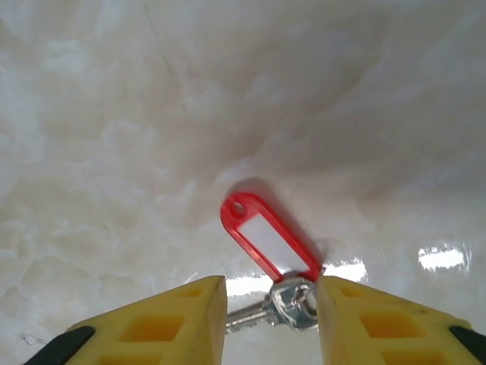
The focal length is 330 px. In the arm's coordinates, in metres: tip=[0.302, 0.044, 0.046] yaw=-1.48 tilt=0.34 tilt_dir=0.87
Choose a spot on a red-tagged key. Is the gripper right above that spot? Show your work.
Red-tagged key: at (268, 244)
Where the gripper would land: (293, 239)
Offset right in the image ≈ -0.009 m
Offset up in the image ≈ -0.003 m
Image right, in the arm's axes = (cos(yaw), sin(yaw)) = (cos(-1.48), sin(-1.48)) = (0.091, -0.996)
Image up, in the arm's axes = (-sin(yaw), cos(yaw)) = (0.996, 0.091)
Move = offset right × image right + offset up × image up = -0.009 × (0.091, -0.996) + (-0.003) × (0.996, 0.091) = (-0.004, 0.009) m
Target = tip + move = (0.302, 0.044) + (-0.004, 0.009) = (0.298, 0.053) m
Length of the move = √((-0.004)² + 0.009²) = 0.010 m
Lined up (within 0.02 m)? 0.010 < 0.02, so yes
